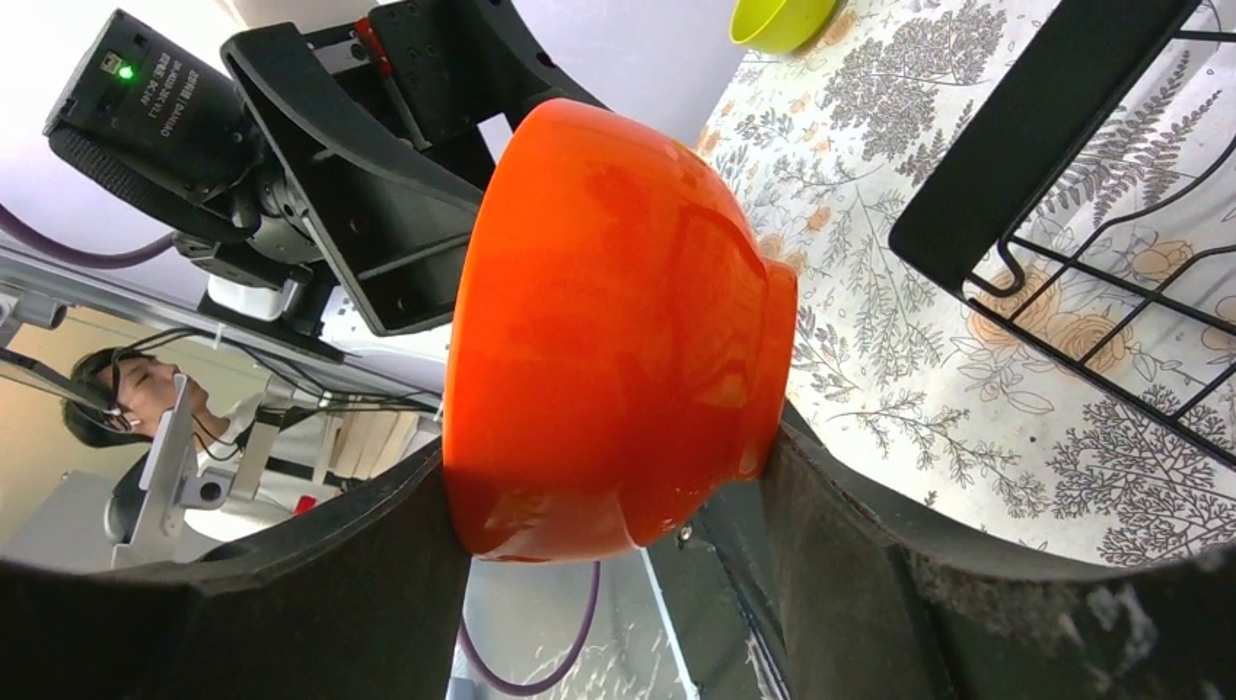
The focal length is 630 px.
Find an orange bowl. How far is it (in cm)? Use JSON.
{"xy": [624, 331], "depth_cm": 10.7}
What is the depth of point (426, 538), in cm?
10.3
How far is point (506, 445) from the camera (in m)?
0.106
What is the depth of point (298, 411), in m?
0.793
